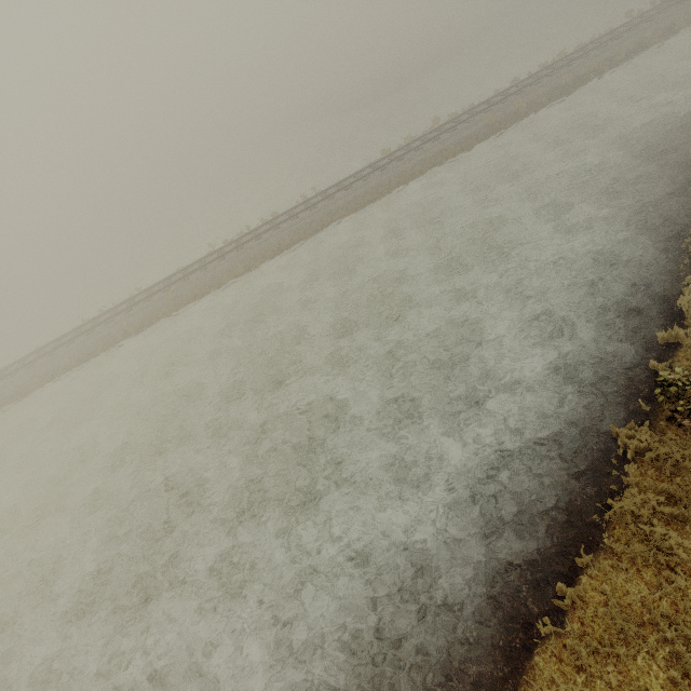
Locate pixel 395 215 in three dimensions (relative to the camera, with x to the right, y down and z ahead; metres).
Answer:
(2.94, -7.61, 20.22)

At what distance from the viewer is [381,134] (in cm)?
3500

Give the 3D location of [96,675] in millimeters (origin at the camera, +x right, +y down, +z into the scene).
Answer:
(-5982, 7928, 8305)

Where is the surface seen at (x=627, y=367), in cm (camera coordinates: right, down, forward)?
(690, 54, 844)

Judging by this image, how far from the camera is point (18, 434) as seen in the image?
19297mm

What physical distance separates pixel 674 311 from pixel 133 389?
71.0 feet

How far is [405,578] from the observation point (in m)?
7.19

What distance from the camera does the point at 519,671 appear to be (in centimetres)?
555

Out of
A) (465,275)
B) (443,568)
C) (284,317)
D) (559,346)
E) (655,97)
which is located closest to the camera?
(443,568)

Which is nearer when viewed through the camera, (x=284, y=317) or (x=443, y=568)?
(x=443, y=568)

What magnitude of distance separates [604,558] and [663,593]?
80 centimetres

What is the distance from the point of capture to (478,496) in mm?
7754

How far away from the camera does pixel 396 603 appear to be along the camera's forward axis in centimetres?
694

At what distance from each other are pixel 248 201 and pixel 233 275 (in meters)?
18.5

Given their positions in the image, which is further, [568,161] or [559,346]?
[568,161]

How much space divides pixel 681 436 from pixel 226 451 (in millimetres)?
12095

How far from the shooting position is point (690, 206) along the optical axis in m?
11.5

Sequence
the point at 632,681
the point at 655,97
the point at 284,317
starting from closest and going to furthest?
the point at 632,681 → the point at 284,317 → the point at 655,97

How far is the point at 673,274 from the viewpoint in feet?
32.2

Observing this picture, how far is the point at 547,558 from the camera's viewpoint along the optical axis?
6.44 meters

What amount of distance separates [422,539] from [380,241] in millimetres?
14839

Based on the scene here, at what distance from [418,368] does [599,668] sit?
7.42m

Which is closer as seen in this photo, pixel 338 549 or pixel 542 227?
pixel 338 549
